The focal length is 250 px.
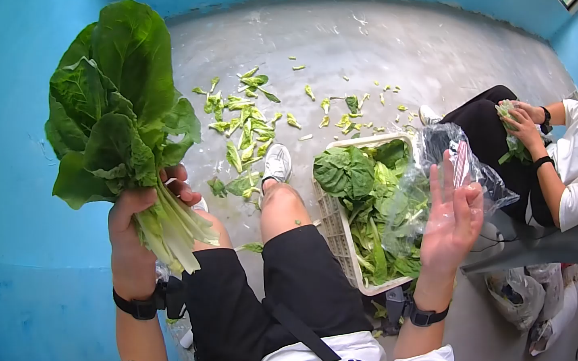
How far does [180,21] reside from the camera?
4.082 ft

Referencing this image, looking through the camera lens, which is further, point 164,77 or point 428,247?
point 428,247

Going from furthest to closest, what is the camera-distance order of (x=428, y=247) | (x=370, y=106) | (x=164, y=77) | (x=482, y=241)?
(x=370, y=106)
(x=482, y=241)
(x=428, y=247)
(x=164, y=77)

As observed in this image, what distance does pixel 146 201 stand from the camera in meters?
0.20

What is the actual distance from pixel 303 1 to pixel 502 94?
1394 millimetres

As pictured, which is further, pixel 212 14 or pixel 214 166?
pixel 212 14

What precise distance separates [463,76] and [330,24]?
105.1cm

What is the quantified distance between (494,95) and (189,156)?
1.38 m

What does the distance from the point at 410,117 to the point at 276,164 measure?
79.2cm

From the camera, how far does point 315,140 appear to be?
3.756 ft

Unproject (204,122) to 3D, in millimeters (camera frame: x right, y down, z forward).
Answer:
(-406, -266, 1109)

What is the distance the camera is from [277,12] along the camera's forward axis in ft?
4.41

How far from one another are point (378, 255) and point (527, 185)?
59.9 cm

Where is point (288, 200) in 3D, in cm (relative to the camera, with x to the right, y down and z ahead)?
(-0.1, 4.3, 52.2)

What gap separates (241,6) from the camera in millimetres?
1324

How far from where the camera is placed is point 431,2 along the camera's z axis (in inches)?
62.91

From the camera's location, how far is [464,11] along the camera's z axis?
5.519 feet

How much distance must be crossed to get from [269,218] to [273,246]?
0.06m

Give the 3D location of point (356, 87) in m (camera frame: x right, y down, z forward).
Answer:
(0.359, -0.505, 1.246)

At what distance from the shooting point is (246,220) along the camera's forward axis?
1.04m

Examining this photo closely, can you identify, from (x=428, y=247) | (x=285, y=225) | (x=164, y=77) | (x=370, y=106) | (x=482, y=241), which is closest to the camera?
(x=164, y=77)

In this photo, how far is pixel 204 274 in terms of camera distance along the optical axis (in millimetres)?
450

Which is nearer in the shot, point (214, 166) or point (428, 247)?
point (428, 247)
